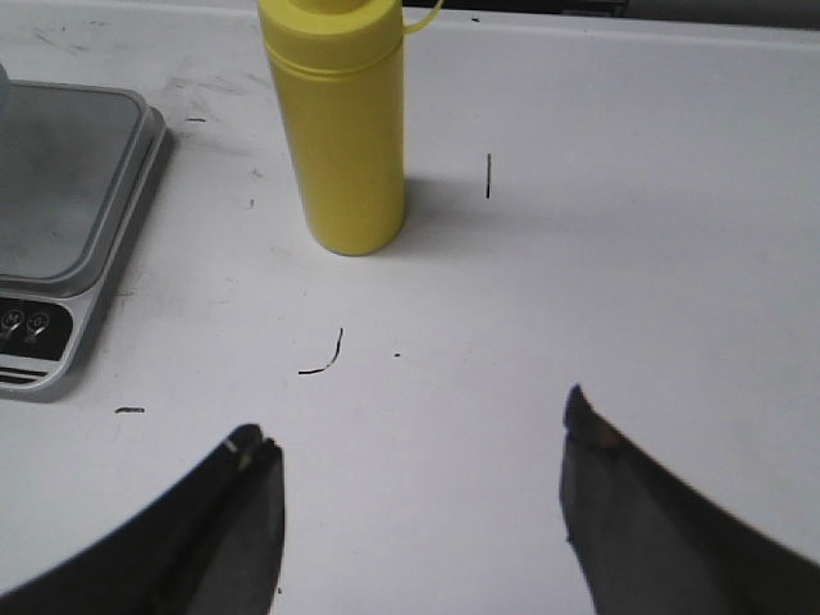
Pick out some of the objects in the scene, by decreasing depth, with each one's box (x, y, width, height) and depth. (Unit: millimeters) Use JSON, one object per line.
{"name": "gray digital scale", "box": [0, 81, 172, 315], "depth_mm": 376}
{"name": "yellow bottle", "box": [259, 0, 182, 255], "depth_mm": 263}

